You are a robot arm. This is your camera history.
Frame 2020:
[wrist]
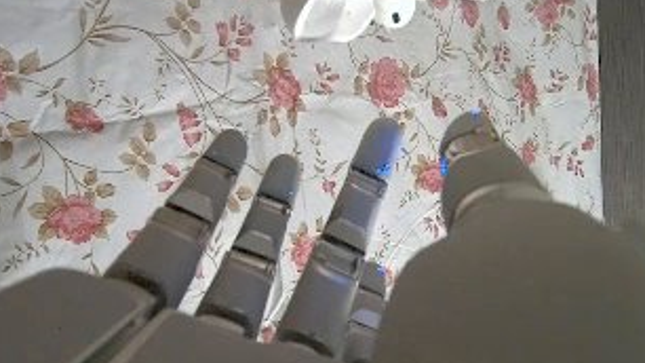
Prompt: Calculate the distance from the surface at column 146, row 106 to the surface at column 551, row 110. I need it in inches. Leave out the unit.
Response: 33.0

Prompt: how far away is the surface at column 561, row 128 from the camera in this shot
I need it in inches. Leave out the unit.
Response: 41.1

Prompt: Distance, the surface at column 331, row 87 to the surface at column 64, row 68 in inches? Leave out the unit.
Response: 14.7

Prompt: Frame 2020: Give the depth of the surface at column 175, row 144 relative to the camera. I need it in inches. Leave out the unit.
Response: 26.1

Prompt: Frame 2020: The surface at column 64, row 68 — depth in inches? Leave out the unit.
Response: 23.7

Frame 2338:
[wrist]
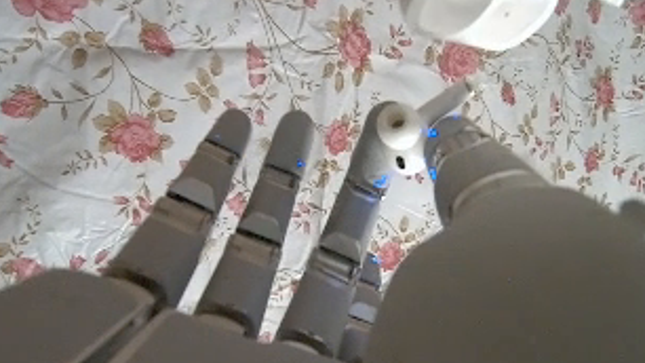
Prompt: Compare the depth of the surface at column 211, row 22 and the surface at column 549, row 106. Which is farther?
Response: surface at column 549, row 106

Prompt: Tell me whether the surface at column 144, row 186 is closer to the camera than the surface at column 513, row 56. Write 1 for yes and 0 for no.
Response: 1

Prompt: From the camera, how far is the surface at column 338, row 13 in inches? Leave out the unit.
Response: 27.7

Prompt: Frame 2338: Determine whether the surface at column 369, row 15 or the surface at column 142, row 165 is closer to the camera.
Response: surface at column 142, row 165

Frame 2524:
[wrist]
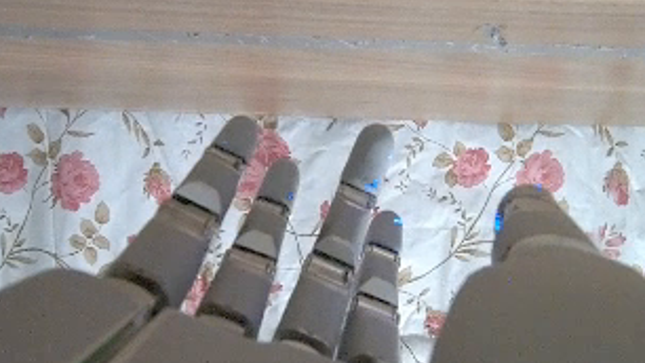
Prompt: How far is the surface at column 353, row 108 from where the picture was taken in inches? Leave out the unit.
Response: 21.0

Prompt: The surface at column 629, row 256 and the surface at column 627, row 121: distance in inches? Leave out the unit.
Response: 6.3

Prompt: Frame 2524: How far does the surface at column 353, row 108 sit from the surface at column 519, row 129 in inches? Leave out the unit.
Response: 8.9

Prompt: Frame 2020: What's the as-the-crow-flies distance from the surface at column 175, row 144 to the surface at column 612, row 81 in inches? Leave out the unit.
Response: 67.2

